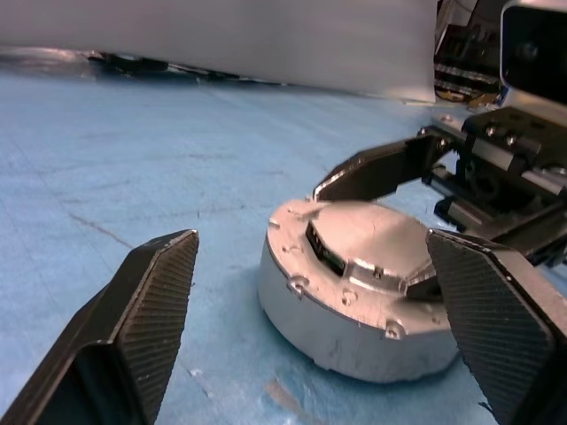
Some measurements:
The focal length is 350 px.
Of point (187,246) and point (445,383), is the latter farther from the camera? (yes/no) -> yes
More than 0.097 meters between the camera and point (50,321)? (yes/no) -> yes
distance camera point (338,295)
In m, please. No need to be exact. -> Depth: 0.12 meters.
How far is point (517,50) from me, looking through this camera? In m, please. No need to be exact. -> Looks like 0.14 meters.
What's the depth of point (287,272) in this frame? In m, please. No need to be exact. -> Its depth is about 0.13 meters.
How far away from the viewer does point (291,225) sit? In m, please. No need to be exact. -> I'd estimate 0.15 meters.
